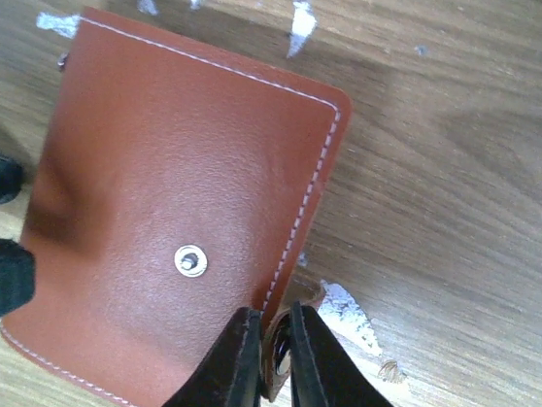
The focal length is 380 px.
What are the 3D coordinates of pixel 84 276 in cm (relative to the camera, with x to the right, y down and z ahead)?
(-5.3, 2.0, 10.7)

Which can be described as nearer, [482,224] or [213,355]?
[213,355]

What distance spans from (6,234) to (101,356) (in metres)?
0.058

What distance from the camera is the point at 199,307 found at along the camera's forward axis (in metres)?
0.101

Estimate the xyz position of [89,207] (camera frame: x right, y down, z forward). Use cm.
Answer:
(-4.9, 0.1, 10.3)

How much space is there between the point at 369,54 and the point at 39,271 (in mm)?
112

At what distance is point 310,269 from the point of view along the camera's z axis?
0.118m

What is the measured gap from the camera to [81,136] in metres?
0.100

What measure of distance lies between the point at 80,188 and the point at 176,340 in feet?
0.160

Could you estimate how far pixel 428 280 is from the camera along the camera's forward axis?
114mm

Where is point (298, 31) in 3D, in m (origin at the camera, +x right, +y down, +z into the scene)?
(0.008, -0.047, 0.103)

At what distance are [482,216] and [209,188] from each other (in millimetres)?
77

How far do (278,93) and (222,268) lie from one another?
0.045 metres

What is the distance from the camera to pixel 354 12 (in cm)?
10.0

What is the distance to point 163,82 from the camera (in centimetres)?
9.3

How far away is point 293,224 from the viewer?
0.091 meters

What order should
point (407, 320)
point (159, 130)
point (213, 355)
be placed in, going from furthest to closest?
1. point (407, 320)
2. point (159, 130)
3. point (213, 355)

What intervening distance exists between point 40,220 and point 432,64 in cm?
11.7

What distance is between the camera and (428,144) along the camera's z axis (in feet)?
0.345

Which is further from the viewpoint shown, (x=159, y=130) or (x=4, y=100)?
(x=4, y=100)

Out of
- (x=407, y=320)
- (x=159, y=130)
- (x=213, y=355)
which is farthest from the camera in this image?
(x=407, y=320)

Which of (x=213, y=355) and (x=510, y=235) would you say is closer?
(x=213, y=355)

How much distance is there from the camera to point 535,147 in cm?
10.1
